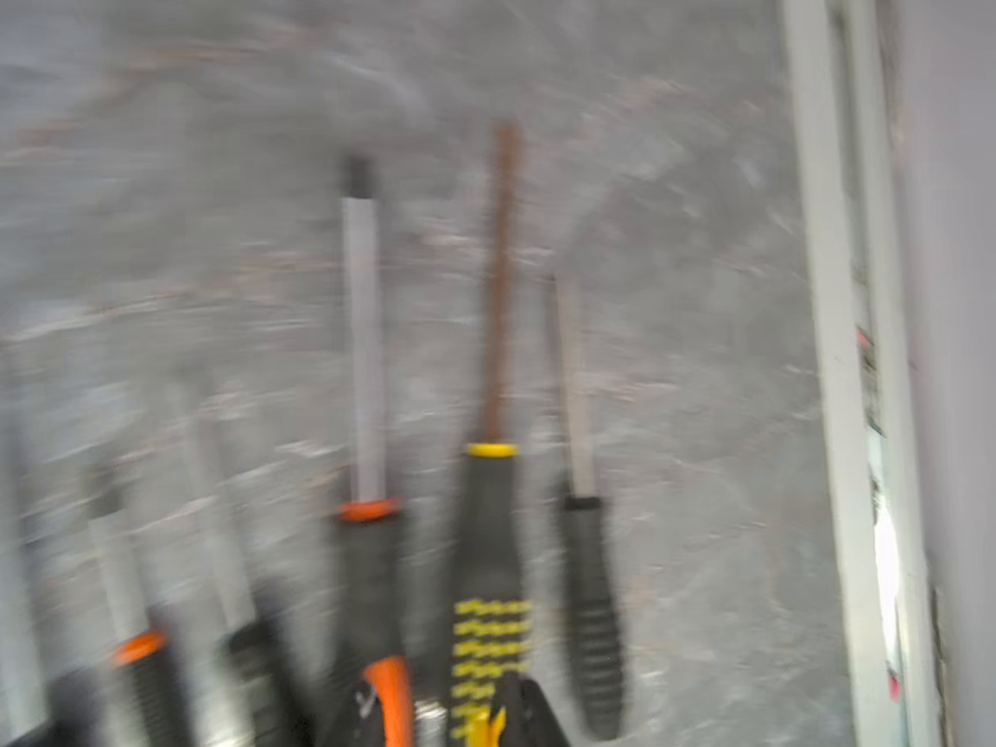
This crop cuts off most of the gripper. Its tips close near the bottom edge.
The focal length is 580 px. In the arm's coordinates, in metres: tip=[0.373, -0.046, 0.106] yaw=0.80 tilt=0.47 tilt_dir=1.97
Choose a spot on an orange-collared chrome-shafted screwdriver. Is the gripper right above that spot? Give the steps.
Orange-collared chrome-shafted screwdriver: pixel (367, 530)
Spot straight below the gripper: (390, 570)
Offset right in the image ~ -0.007 m
Offset up in the image ~ 0.011 m
Image right, in the arm's axes = (cos(yaw), sin(yaw)) = (cos(0.80), sin(0.80)) = (0.697, 0.717)
Image up, in the arm's axes = (-sin(yaw), cos(yaw)) = (-0.717, 0.697)
Move = offset right * image right + offset up * image up = -0.007 * (0.697, 0.717) + 0.011 * (-0.717, 0.697) = (-0.013, 0.003) m
New position = tip + move = (0.373, -0.046) + (-0.013, 0.003) = (0.360, -0.043) m
Distance to move = sqrt((-0.013)**2 + 0.003**2) = 0.013 m
Lined up (within 0.02 m)? 0.013 < 0.02, so yes
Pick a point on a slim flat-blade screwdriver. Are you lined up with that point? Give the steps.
Slim flat-blade screwdriver: pixel (586, 591)
Spot straight below the gripper: (390, 570)
Offset right in the image ~ 0.066 m
Offset up in the image ~ -0.014 m
Image right, in the arm's axes = (cos(yaw), sin(yaw)) = (cos(0.80), sin(0.80)) = (0.697, 0.717)
Image up, in the arm's axes = (-sin(yaw), cos(yaw)) = (-0.717, 0.697)
Move = offset right * image right + offset up * image up = 0.066 * (0.697, 0.717) + (-0.014) * (-0.717, 0.697) = (0.056, 0.038) m
New position = tip + move = (0.373, -0.046) + (0.056, 0.038) = (0.429, -0.008) m
Distance to move = sqrt(0.056**2 + 0.038**2) = 0.068 m
Lined up (within 0.02 m)? 0.068 >= 0.02, so no
